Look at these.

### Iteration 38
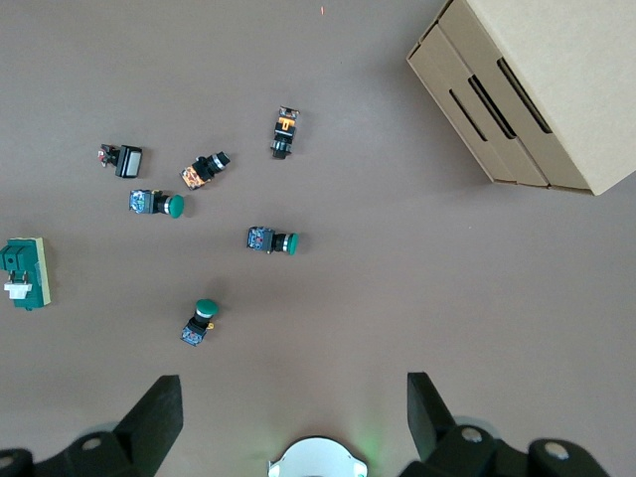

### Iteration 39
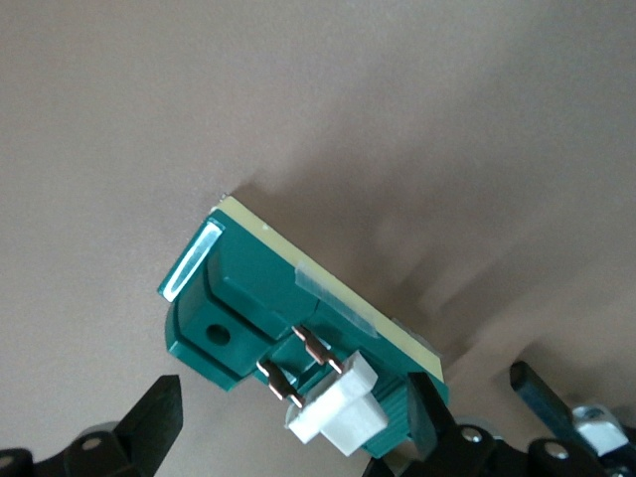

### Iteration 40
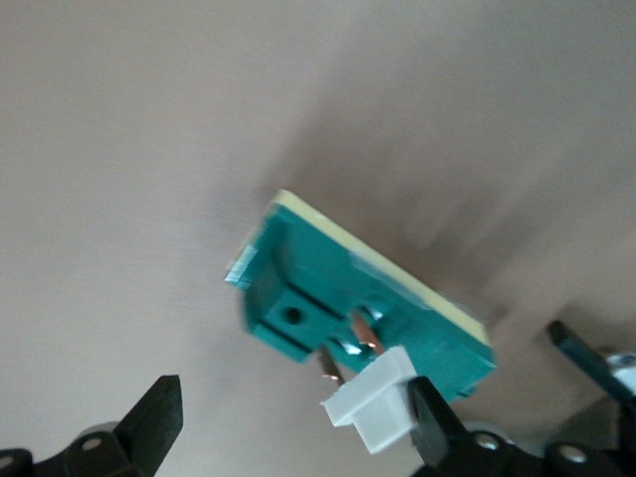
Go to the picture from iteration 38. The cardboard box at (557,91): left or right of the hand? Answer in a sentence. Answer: Horizontally, the cardboard box at (557,91) is offset from the gripper to the right.
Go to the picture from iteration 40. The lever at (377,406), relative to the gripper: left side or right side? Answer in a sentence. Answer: For alignment with the lever at (377,406), the direction of travel is right.
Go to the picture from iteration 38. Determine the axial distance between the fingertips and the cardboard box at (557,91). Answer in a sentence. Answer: The forward distance from the fingertips along the gripper's axis to the cardboard box at (557,91) is 0.214 m.
